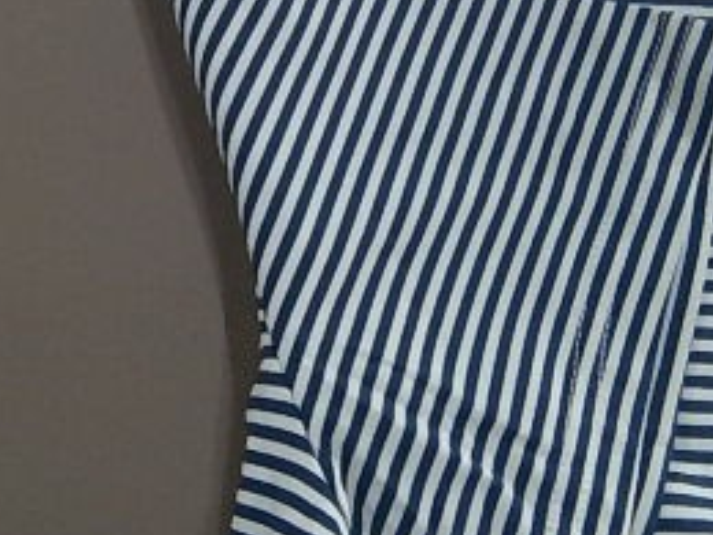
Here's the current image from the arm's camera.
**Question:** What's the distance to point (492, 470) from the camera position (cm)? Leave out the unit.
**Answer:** 31.4

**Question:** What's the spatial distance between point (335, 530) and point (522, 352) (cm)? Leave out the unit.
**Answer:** 6.4

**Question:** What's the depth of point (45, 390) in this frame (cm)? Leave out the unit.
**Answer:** 30.8

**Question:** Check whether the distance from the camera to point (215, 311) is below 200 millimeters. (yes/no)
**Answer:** no

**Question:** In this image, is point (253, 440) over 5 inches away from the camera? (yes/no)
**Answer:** yes

